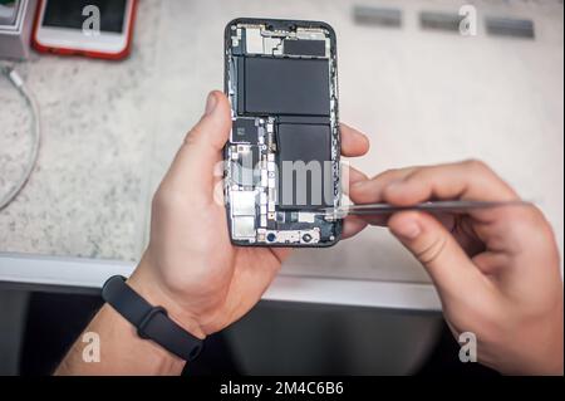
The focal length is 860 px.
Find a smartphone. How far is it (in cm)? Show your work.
Location: (281, 133)
Opposite edges: (279, 20), (284, 244)
Apparent size = sqrt((284 - 279)^2 + (244 - 20)^2) = 224 px
Actual size: about 14.0 cm
Distance from the camera = focal length * actual size / apparent size = 860 * 14.0 / 224 = 53.8 cm
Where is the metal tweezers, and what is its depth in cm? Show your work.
Location: (422, 208)
Opposite edges: (319, 213), (530, 203)
Apparent size = sqrt((530 - 319)^2 + (213 - 203)^2) = 211 px
Actual size: about 12.2 cm
Distance from the camera = focal length * actual size / apparent size = 860 * 12.2 / 211 = 49.7 cm
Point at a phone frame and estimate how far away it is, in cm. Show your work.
Location: (227, 143)
Opposite edges: (273, 20), (290, 247)
Apparent size = sqrt((290 - 273)^2 + (247 - 20)^2) = 228 px
Actual size: about 14.5 cm
Distance from the camera = focal length * actual size / apparent size = 860 * 14.5 / 228 = 54.7 cm
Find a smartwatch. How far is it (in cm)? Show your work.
Location: (150, 319)
Opposite edges: (104, 283), (196, 356)
Apparent size = sqrt((196 - 104)^2 + (356 - 283)^2) = 117 px
Actual size: about 7.2 cm
Distance from the camera = focal length * actual size / apparent size = 860 * 7.2 / 117 = 52.9 cm
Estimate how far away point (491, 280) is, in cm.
51.8
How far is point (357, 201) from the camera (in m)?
0.53
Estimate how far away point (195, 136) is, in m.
0.52
